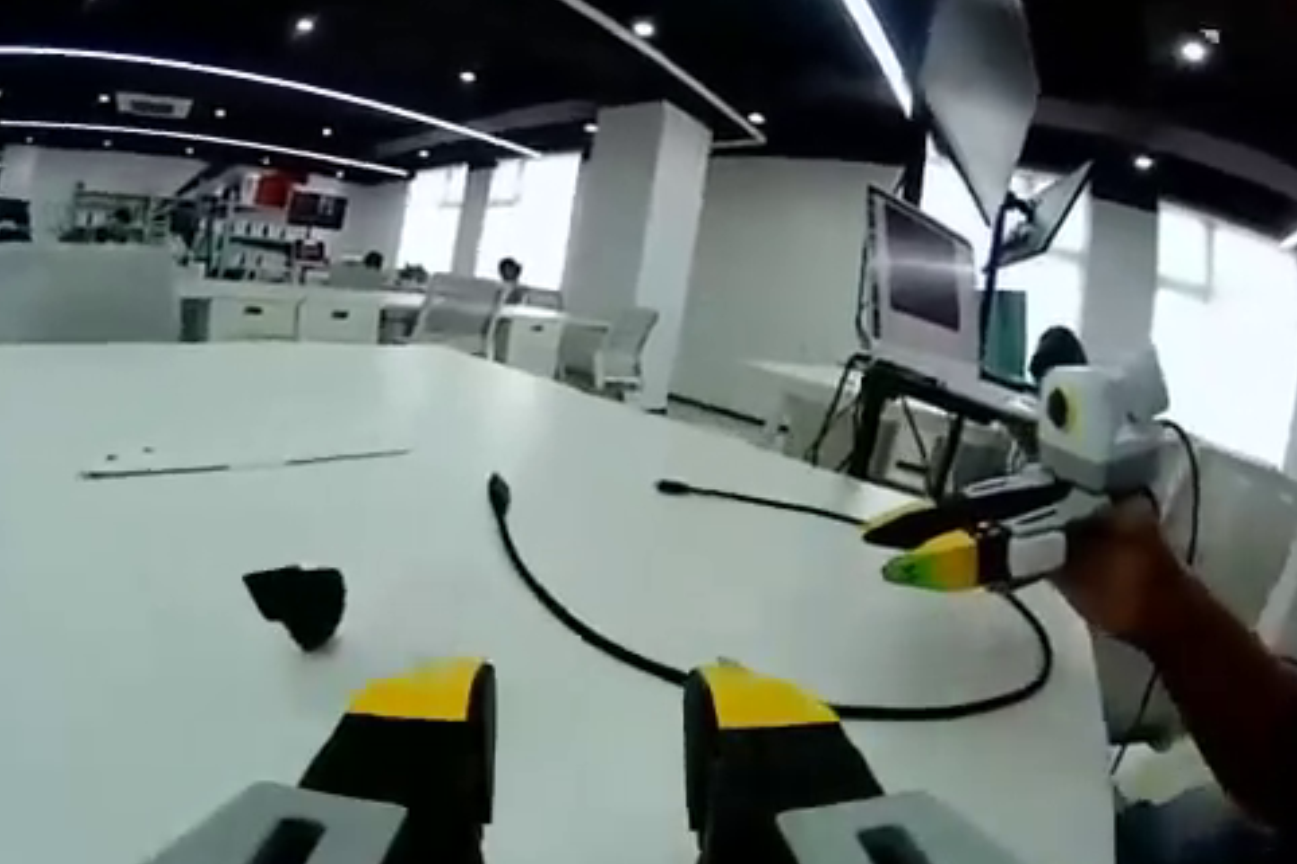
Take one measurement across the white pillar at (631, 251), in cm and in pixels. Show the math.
Physical size ≈ 102.6 cm
Endpoints: (571, 241), (691, 261)
Size in pixels = √((691 − 571)² + (261 − 241)²) = 122 px
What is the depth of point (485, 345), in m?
2.888
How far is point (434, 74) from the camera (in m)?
4.288
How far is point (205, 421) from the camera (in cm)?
46.9
